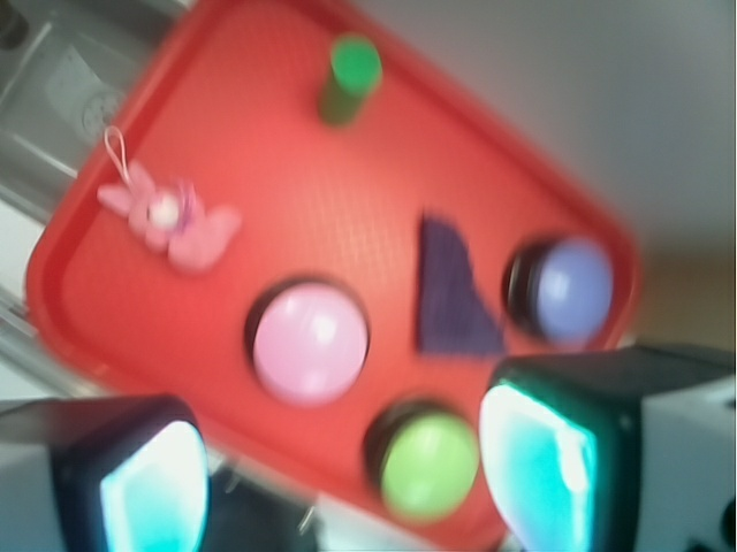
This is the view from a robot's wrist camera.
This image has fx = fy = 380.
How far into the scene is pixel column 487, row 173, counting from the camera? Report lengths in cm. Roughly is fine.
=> From the viewpoint of this photo, pixel column 487, row 173 is 28 cm away.
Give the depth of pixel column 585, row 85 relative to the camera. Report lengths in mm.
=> Measured from the camera, pixel column 585, row 85 is 226 mm away.
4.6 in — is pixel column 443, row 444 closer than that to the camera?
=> nope
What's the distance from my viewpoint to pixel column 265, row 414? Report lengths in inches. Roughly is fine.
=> In camera coordinates, pixel column 265, row 414 has a depth of 10 in.
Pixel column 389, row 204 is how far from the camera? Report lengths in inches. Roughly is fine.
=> In this image, the depth of pixel column 389, row 204 is roughly 11 in.
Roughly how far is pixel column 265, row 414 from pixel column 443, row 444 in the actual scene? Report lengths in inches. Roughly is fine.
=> The Euclidean distance from pixel column 265, row 414 to pixel column 443, row 444 measures 5 in.
